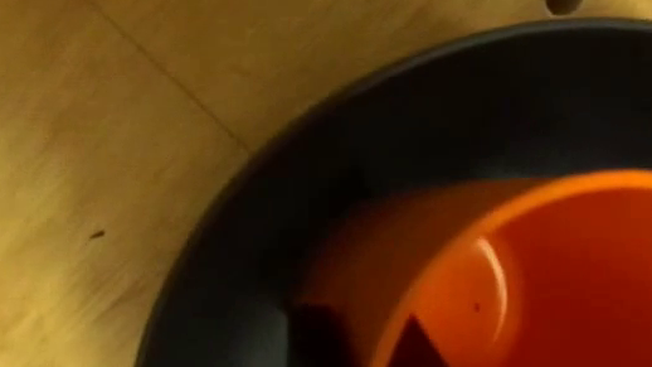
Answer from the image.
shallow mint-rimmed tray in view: No.
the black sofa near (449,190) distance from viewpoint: Not in view.
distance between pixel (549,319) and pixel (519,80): 63 millimeters.
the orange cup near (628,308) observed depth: 204 millimeters.
